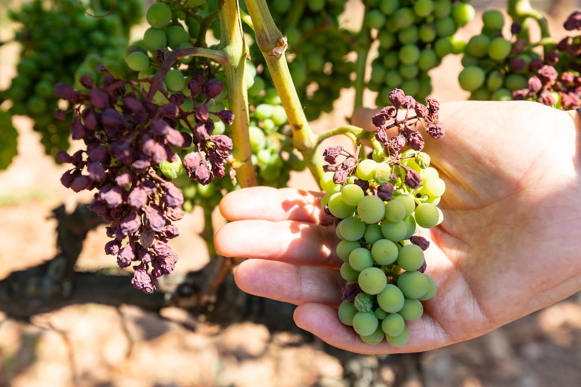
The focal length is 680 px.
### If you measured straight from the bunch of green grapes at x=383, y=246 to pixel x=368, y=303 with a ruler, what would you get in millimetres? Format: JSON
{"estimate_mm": 27}

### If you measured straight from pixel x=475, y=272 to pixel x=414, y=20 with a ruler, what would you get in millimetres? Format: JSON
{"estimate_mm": 147}

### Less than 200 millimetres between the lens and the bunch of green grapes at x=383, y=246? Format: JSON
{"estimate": false}

